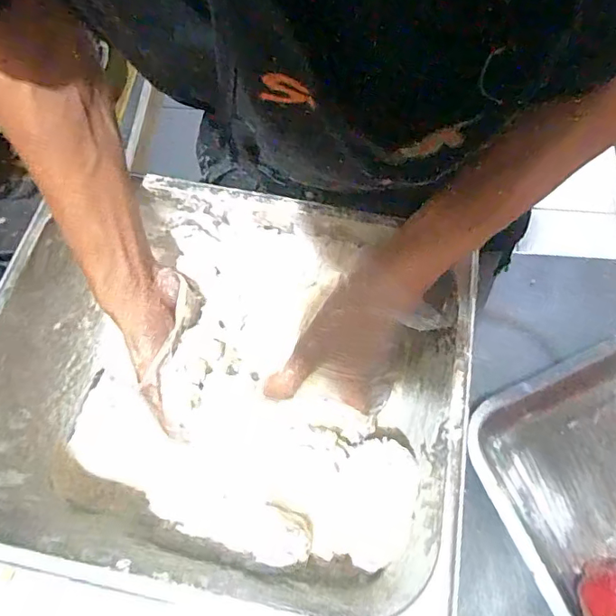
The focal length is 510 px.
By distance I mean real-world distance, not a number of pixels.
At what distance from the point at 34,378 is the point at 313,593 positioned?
0.25 metres

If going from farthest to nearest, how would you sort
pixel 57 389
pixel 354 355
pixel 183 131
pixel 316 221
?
pixel 183 131, pixel 57 389, pixel 316 221, pixel 354 355

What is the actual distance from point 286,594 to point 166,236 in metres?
0.28

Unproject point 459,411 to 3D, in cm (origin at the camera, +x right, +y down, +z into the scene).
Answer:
(9.4, 6.2, 32.7)

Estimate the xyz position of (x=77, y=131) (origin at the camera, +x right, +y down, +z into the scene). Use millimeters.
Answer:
(-148, -114, 318)

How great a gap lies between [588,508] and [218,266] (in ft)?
1.21

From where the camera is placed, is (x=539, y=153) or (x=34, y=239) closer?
(x=539, y=153)

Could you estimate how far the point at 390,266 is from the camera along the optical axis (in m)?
0.35

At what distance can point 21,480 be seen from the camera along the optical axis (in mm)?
389

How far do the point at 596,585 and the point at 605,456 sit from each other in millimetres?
100

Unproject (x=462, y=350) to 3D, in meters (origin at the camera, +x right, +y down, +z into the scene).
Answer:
(0.100, 0.026, 0.339)

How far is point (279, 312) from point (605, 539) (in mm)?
318

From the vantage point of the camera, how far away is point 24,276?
36.2 cm

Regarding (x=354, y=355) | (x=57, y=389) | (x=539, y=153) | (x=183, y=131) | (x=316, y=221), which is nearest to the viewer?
(x=539, y=153)

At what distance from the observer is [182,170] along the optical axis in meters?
0.70

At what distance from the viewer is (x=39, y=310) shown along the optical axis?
1.260 feet

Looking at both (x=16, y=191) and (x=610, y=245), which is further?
(x=610, y=245)

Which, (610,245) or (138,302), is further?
(610,245)

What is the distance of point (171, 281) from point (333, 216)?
13.9cm

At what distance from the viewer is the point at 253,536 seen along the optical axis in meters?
0.42

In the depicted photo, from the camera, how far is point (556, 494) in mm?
440

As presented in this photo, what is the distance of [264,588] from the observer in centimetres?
34.3

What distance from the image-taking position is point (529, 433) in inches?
17.86
